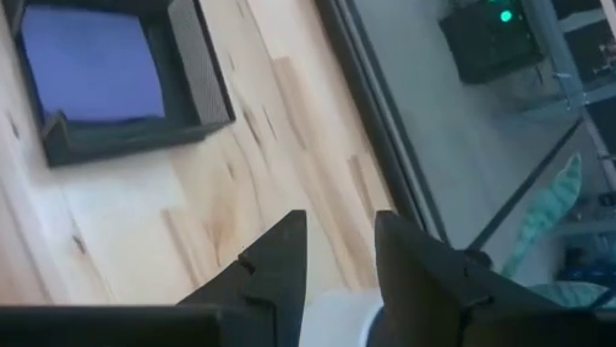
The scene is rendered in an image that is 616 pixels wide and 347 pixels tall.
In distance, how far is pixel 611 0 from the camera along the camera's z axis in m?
2.11

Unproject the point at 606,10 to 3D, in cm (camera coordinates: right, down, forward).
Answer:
(164.0, -89.5, 214.3)

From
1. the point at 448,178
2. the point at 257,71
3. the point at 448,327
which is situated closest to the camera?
the point at 448,327

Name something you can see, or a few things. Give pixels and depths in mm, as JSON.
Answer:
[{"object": "notepad", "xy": [92, 63], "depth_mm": 250}]

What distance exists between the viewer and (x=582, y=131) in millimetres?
4176

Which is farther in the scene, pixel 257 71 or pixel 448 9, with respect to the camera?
pixel 448 9

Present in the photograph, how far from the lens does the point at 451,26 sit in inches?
100.87

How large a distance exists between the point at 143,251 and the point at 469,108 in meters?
2.66

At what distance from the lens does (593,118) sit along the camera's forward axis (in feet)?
14.15

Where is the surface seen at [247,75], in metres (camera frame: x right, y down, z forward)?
(-0.053, -0.087, 0.347)

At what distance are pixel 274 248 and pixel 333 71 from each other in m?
0.37

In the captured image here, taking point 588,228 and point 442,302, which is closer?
point 442,302

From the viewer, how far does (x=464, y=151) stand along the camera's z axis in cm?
242.0

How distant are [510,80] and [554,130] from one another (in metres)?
1.14

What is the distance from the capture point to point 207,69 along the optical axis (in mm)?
272

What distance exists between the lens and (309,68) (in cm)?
40.2

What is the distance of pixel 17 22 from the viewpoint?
8.61 inches

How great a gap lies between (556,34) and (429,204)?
1342mm
